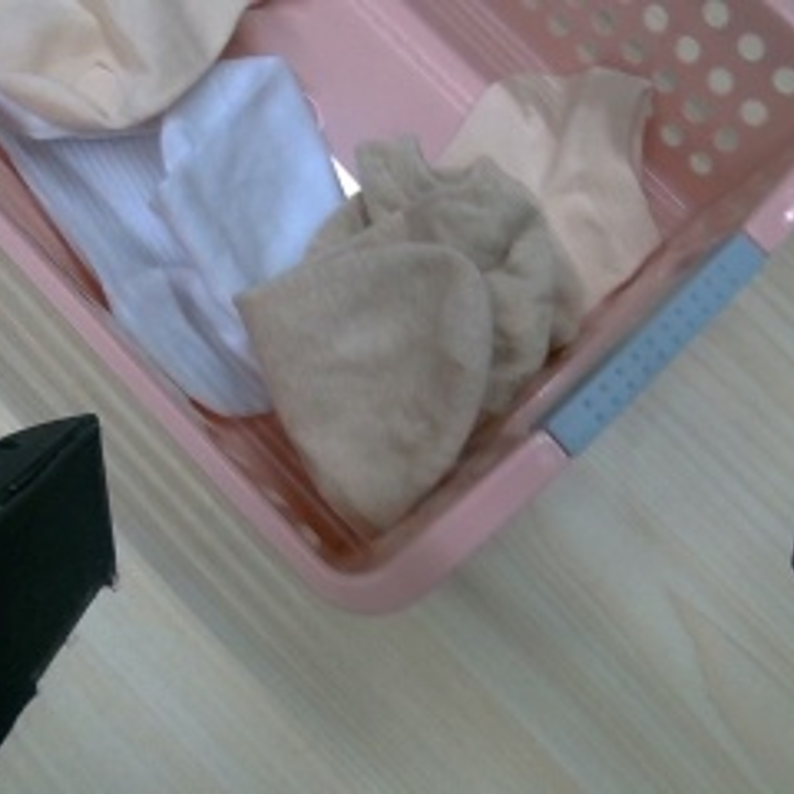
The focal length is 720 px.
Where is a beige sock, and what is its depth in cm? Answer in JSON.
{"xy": [554, 124], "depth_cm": 27.7}
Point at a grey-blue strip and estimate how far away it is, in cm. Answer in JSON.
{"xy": [696, 306], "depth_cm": 18.7}
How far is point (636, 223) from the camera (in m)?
0.267
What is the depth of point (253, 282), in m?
0.240
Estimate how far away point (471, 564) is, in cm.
25.0
